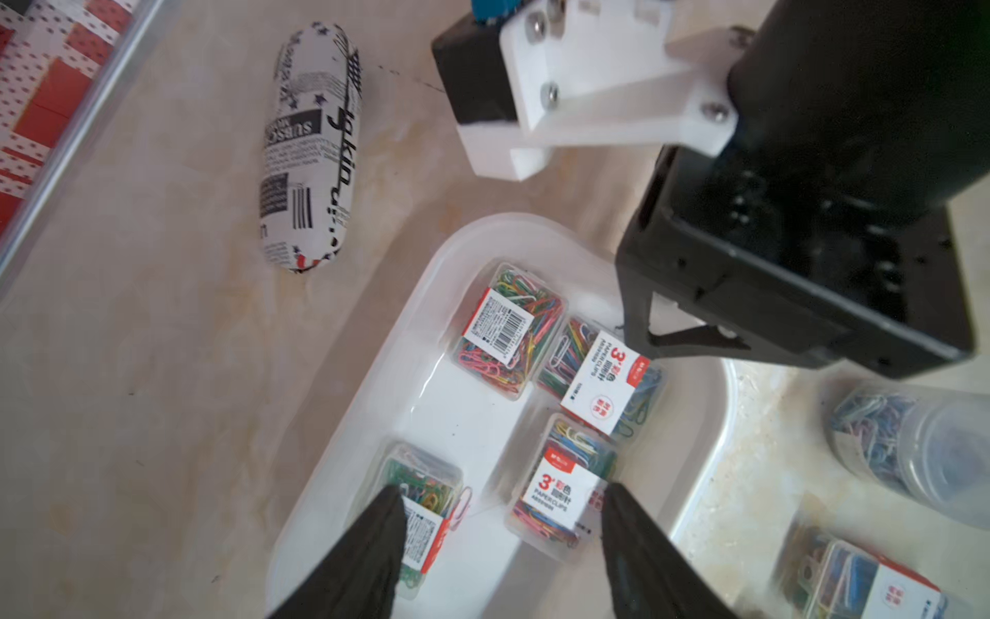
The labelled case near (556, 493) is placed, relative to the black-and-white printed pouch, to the right in this shot.
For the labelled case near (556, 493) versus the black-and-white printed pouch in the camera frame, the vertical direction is down.
